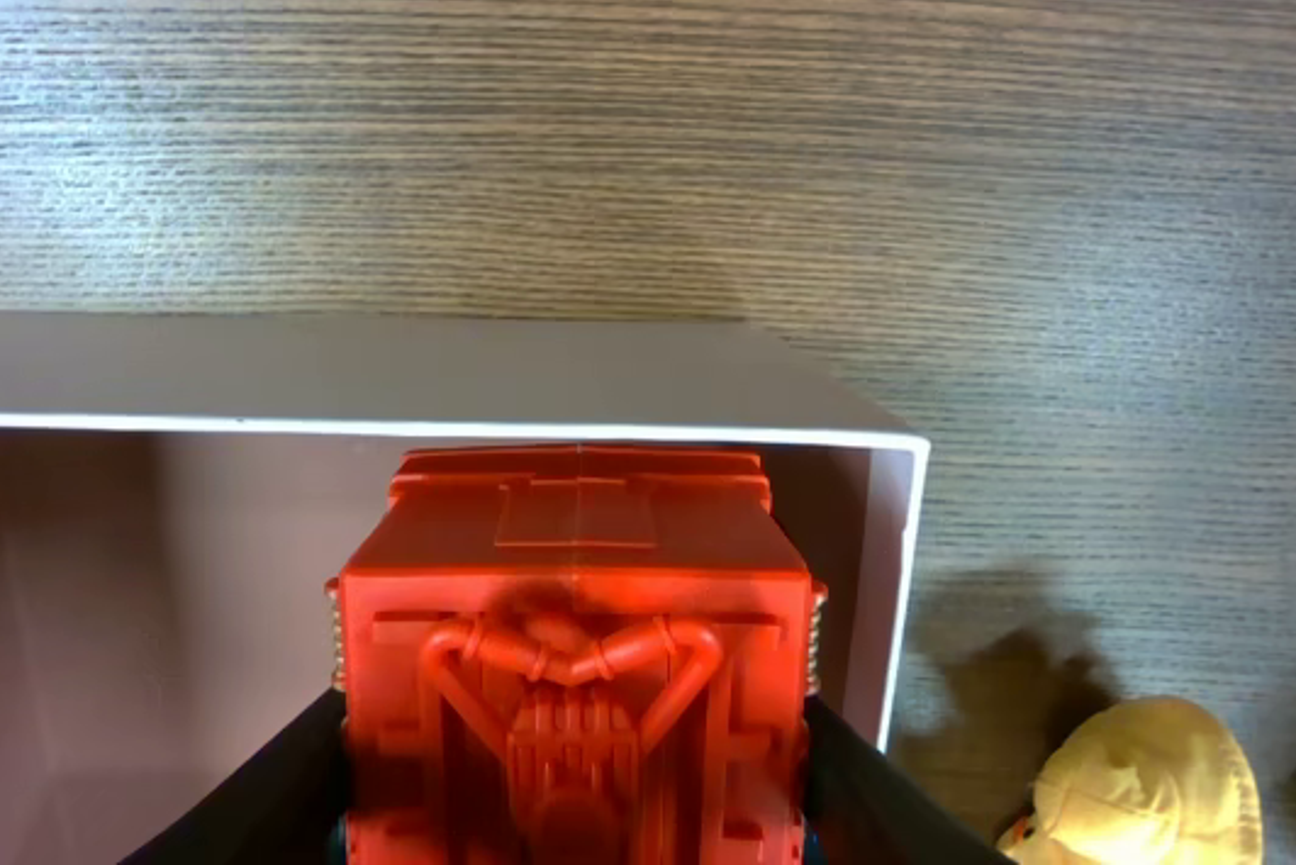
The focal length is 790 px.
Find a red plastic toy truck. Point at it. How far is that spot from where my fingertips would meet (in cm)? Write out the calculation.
Where the fingertips would meet: pixel (585, 713), depth ≈ 9.5 cm
Red plastic toy truck: pixel (576, 595), depth ≈ 7.2 cm
Ahead = object depth - fingertip depth = 7.2 - 9.5 = -2.3 cm
Right of the fingertips ≈ -0.1 cm
Down from the fingertips ≈ -1.9 cm
Distance = √(ahead² + right² + down²) = √((-2.3)² + (-0.1)² + (-1.9)²) = 3.0 cm
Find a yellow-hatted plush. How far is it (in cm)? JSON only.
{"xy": [1143, 790], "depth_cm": 17.6}
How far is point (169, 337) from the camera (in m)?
0.15
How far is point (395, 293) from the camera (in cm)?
18.5
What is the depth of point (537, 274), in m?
0.18
